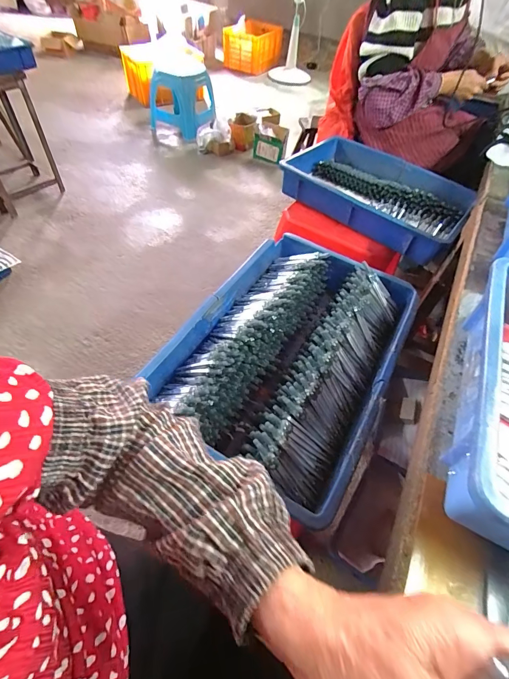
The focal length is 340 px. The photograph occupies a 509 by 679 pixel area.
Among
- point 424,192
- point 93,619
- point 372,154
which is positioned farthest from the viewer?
point 372,154

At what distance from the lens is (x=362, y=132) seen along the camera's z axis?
1020mm

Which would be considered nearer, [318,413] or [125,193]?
[318,413]

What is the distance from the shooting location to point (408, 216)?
0.775m

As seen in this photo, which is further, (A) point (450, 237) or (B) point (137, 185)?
(B) point (137, 185)

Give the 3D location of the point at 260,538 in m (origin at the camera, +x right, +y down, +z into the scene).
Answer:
(0.004, 0.119, 0.203)

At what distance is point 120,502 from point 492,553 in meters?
0.285

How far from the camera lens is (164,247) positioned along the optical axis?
57.99 inches

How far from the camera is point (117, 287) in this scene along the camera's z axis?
4.178ft

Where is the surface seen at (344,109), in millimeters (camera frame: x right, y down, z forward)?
(279, -713, 1054)

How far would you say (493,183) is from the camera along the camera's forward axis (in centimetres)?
65.9

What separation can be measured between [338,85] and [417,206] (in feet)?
1.670

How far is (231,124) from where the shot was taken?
1842 mm

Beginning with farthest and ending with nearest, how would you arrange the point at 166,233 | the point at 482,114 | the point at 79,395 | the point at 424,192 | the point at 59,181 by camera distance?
the point at 59,181
the point at 166,233
the point at 482,114
the point at 424,192
the point at 79,395

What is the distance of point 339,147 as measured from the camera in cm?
91.8

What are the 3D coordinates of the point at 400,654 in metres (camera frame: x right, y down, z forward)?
(0.066, 0.143, 0.154)

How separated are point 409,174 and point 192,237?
36.54 inches

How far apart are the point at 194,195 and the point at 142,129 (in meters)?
0.713

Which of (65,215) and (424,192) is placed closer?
(424,192)

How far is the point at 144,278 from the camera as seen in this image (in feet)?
4.327

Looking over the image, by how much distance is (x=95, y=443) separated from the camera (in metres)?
0.246

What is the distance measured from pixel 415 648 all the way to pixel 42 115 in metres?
2.613

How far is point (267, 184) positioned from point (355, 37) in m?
0.898
